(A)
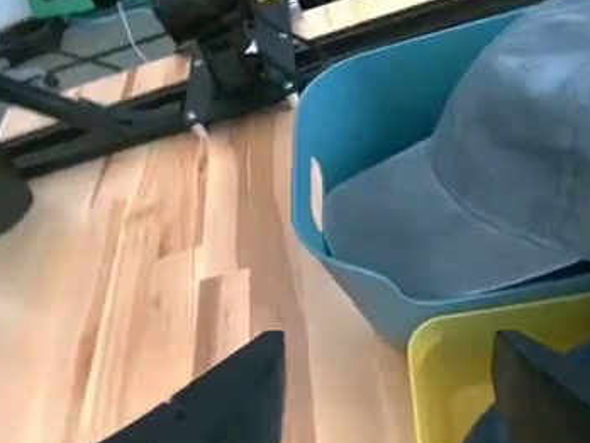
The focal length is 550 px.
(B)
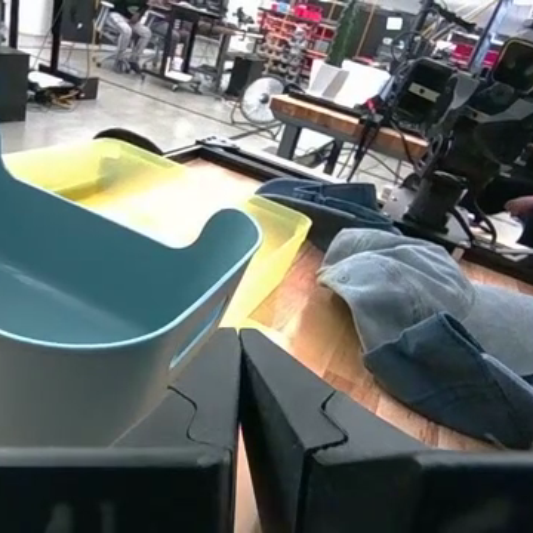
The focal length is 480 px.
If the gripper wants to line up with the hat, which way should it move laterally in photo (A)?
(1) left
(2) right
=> 2
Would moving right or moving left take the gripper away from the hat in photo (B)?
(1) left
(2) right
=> 1
